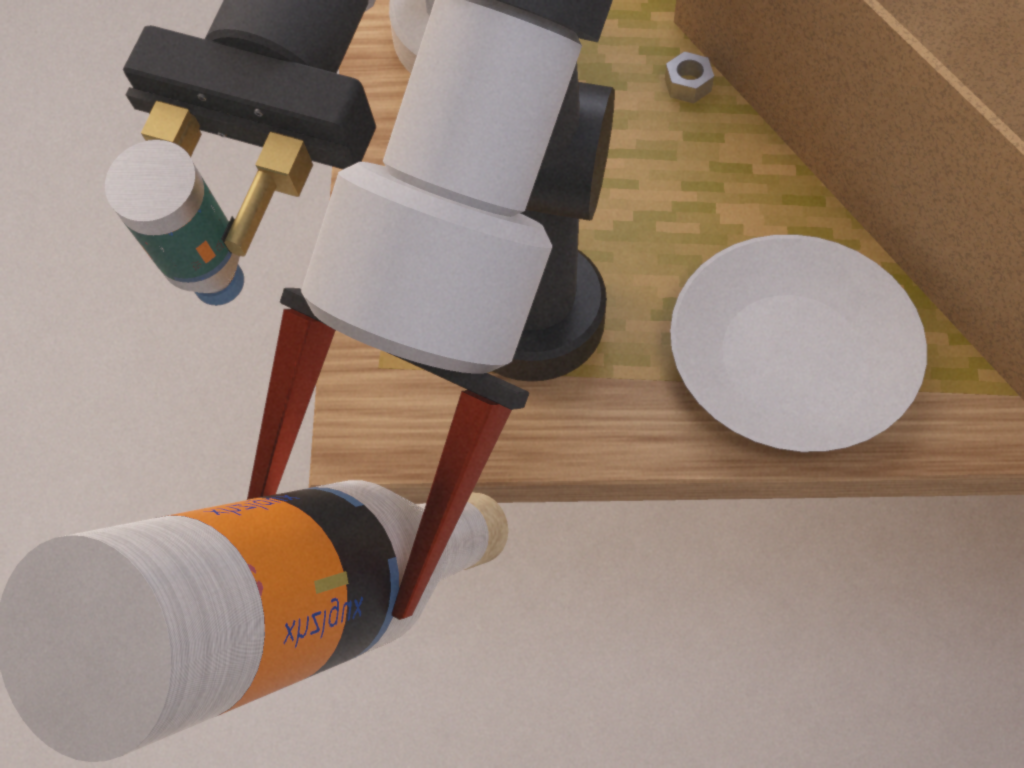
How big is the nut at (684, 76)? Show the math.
True size ≈ 3.6 cm
Endpoints: (665, 74), (712, 80)
Size in pixels = √((712 − 665)² + (80 − 74)²) = 47 px
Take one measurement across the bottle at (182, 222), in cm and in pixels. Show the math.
True size ≈ 4.4 cm
Endpoints: (144, 248), (215, 200)
Size in pixels = √((215 − 144)² + (248 − 200)²) = 86 px
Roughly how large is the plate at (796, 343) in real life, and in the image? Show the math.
True size ≈ 16.5 cm
Endpoints: (671, 343), (925, 343)
Size in pixels = 925 − 671 = 254 px
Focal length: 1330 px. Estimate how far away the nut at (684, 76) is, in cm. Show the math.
Distance = focal length × true size ÷ size in pixels = 1330 × 3.6 ÷ 47 = 101.9 cm
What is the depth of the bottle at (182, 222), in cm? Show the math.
Distance = focal length × true size ÷ size in pixels = 1330 × 4.4 ÷ 86 = 68.0 cm
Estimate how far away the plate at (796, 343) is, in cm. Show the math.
Distance = focal length × true size ÷ size in pixels = 1330 × 16.5 ÷ 254 = 86.4 cm
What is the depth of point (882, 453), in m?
0.857
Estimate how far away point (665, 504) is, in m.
1.794
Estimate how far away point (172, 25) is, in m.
2.245
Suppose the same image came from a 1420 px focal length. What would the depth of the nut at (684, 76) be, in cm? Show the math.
Distance = focal length × true size ÷ size in pixels = 1420 × 3.6 ÷ 47 = 108.8 cm
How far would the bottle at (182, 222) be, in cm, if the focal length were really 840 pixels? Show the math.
Distance = focal length × true size ÷ size in pixels = 840 × 4.4 ÷ 86 = 43.0 cm
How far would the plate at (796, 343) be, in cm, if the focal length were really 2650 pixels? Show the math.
Distance = focal length × true size ÷ size in pixels = 2650 × 16.5 ÷ 254 = 172.1 cm
